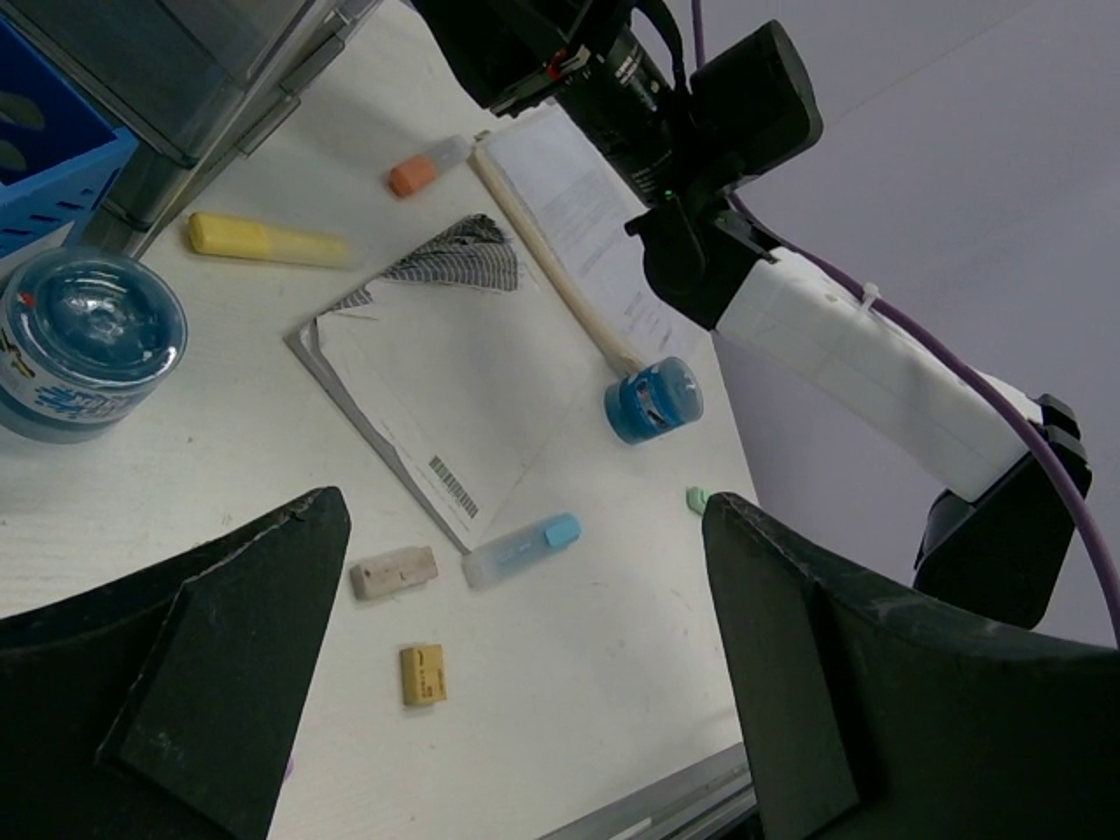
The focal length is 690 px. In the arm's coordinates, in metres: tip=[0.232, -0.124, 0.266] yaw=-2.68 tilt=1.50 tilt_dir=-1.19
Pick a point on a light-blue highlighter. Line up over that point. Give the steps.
Light-blue highlighter: pixel (520, 548)
Where the gripper would land: (101, 680)
Error right in the picture: about 0.231 m
Error up in the picture: about 0.128 m
Picture right, in the arm's axes = (cos(yaw), sin(yaw)) = (cos(-2.68), sin(-2.68)) = (-0.895, -0.445)
Picture up, in the arm's axes = (-sin(yaw), cos(yaw)) = (0.445, -0.895)
Move = error right * picture right + error up * picture up = 0.231 * (-0.895, -0.445) + 0.128 * (0.445, -0.895) = (-0.150, -0.217) m
Target = tip + move = (0.232, -0.124) + (-0.150, -0.217) = (0.082, -0.341) m
Distance to move = sqrt((-0.150)^2 + (-0.217)^2) = 0.264 m
Already lined up (within 0.02 m)? 0.264 >= 0.02, so no
